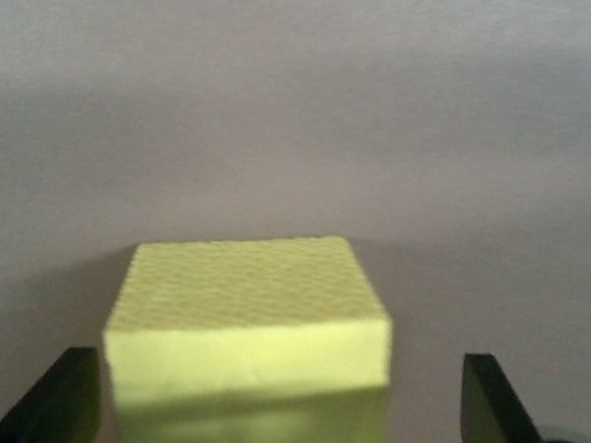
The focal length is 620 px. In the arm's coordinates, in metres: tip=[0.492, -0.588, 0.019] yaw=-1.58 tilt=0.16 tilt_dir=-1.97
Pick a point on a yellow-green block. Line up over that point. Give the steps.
Yellow-green block: pixel (247, 348)
Where the gripper would land: (282, 385)
Gap right in the image ≈ -0.009 m
Gap up in the image ≈ 0.027 m
Image right, in the arm's axes = (cos(yaw), sin(yaw)) = (cos(-1.58), sin(-1.58)) = (-0.009, -1.000)
Image up, in the arm's axes = (-sin(yaw), cos(yaw)) = (1.000, -0.009)
Move = gap right * image right + gap up * image up = -0.009 * (-0.009, -1.000) + 0.027 * (1.000, -0.009) = (0.027, 0.009) m
New position = tip + move = (0.492, -0.588) + (0.027, 0.009) = (0.519, -0.579) m
Distance to move = sqrt(0.027^2 + 0.009^2) = 0.028 m
Lined up before the move (within 0.02 m)? 0.028 >= 0.02, so no
